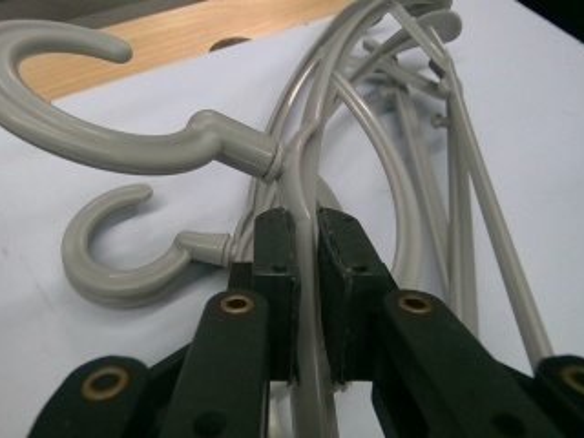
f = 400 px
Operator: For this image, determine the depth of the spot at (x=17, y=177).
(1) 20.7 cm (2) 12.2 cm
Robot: 1
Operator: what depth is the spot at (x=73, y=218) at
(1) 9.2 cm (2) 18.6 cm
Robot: 2
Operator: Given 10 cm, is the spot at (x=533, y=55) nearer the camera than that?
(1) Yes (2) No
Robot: 2
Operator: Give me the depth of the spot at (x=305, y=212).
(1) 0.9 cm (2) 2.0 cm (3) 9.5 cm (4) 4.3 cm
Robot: 3
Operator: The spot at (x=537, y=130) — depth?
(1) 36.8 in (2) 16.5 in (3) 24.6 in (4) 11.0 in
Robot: 4
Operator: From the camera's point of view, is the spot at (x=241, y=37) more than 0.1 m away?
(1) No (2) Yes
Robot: 2
